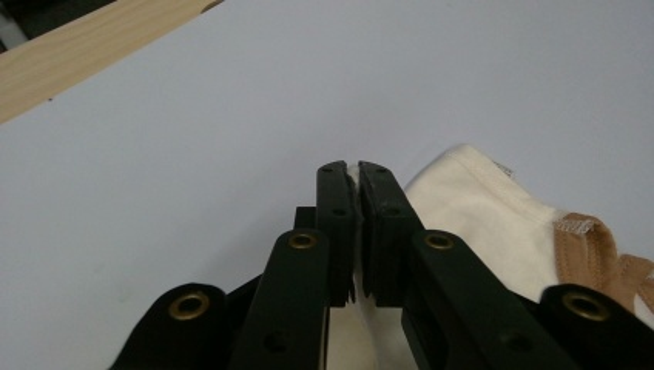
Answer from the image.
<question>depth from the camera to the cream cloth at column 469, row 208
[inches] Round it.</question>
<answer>I'd say 7 in.</answer>
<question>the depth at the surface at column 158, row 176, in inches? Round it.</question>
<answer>7 in.</answer>
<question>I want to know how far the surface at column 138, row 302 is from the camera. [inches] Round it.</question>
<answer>It's about 6 in away.</answer>
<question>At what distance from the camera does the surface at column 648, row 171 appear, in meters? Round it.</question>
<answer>The depth is 0.20 m.</answer>
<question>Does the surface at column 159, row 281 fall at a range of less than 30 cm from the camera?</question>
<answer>Yes.</answer>
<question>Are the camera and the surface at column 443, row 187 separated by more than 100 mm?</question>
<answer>Yes.</answer>
